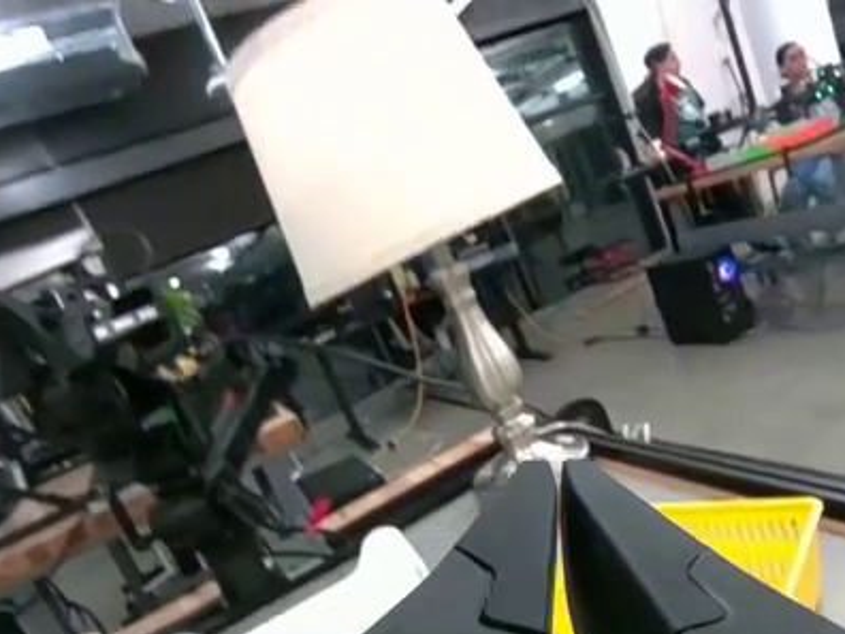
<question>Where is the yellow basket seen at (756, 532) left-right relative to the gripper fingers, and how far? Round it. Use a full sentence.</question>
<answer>Seen from the wrist camera, the yellow basket seen at (756, 532) is offset from the fingertips by 13 cm to the right.</answer>
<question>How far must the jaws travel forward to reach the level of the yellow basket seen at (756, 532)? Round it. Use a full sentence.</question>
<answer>Only counting the approach direction, the yellow basket seen at (756, 532) is forward of the fingertip plane by 25 cm.</answer>
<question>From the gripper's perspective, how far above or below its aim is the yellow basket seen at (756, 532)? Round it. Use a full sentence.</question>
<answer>In the wrist view, the vertical jog that puts the tool tip in line with the yellow basket seen at (756, 532) is 17 cm down.</answer>
